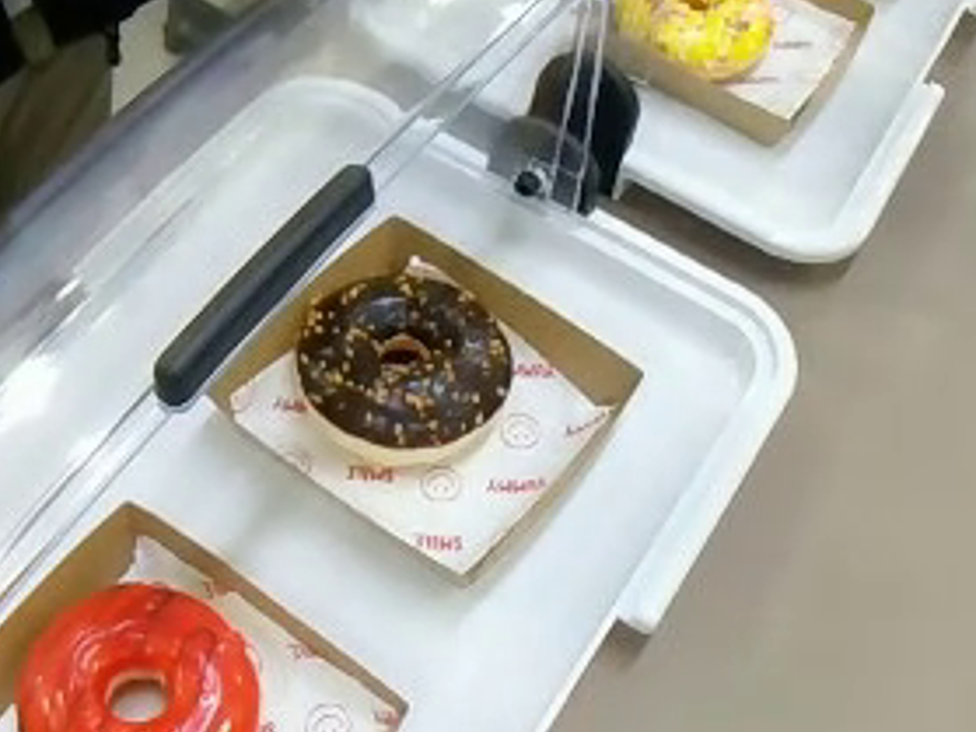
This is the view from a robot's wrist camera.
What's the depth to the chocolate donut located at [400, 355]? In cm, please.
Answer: Close to 52.9 centimetres.
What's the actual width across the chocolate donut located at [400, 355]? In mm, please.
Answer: Around 91 millimetres across.
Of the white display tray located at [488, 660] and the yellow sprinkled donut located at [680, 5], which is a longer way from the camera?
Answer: The yellow sprinkled donut, I'd say.
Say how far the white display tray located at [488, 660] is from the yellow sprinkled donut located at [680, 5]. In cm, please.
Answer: Estimated: 39.5 centimetres.
